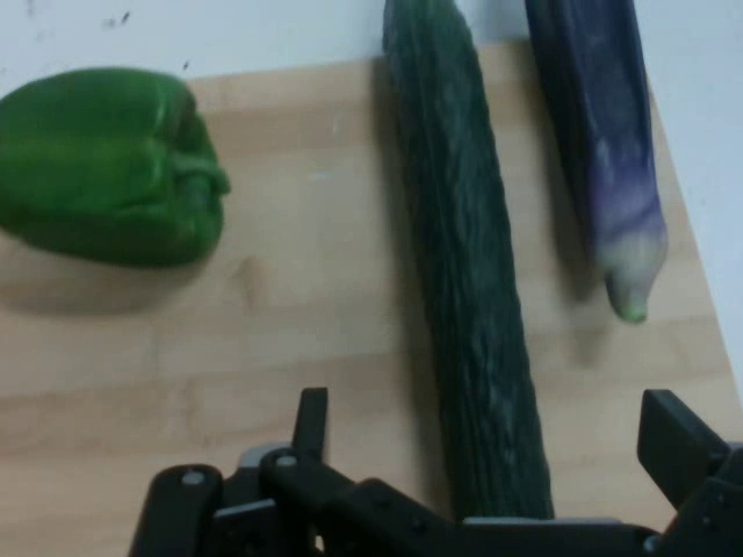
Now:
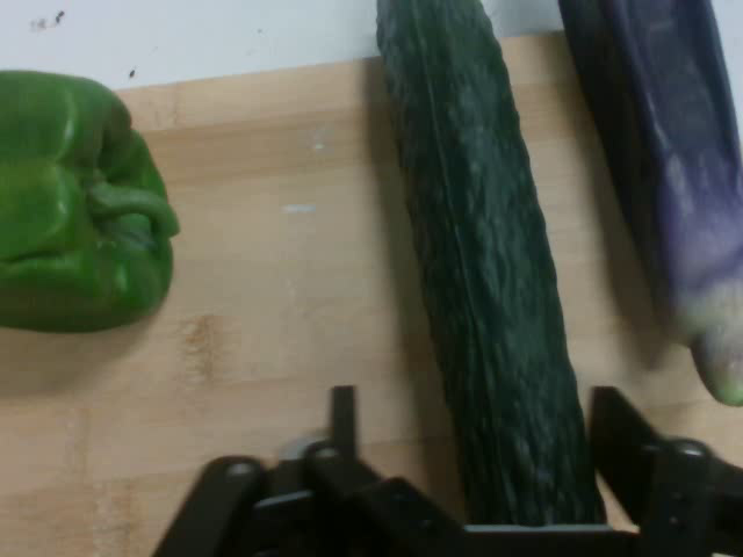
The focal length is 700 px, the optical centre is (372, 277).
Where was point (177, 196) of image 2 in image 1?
[226, 165]
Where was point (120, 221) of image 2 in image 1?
[191, 181]
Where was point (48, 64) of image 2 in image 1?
[119, 58]
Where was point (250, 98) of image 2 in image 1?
[282, 88]
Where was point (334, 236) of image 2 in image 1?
[347, 197]
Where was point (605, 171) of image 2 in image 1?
[556, 151]
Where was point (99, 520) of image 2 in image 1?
[171, 402]
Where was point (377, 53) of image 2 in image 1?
[382, 55]
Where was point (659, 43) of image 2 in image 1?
[596, 54]
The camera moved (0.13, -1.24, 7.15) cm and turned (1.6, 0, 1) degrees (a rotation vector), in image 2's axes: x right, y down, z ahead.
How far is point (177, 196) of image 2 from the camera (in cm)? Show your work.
In image 1: (226, 165)
Lens distortion: small
Without the rotation = (226, 165) rotated by (-1.6, 0, -1) degrees = (225, 188)
Parallax in x = 225 - 177 = 48 px
Pixels from centre = 225 - 372 = -147 px
Depth = (focal length * move right - pixels from centre * move ahead) / parallax = (700 * 0.13 - (-147) * 7.15) / 48 = (91 - (-1051.05)) / 48 = 1142.05 / 48 = 23.8 cm
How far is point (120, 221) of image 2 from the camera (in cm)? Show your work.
In image 1: (191, 181)
Lens distortion: small
Without the rotation = (191, 181) rotated by (-1.6, 0, -1) degrees = (190, 204)
Parallax in x = 190 - 120 = 70 px
Pixels from centre = 190 - 372 = -182 px
Depth = (focal length * move right - pixels from centre * move ahead) / parallax = (700 * 0.13 - (-182) * 7.15) / 70 = (91 - (-1301.3)) / 70 = 1392.3 / 70 = 19.9 cm
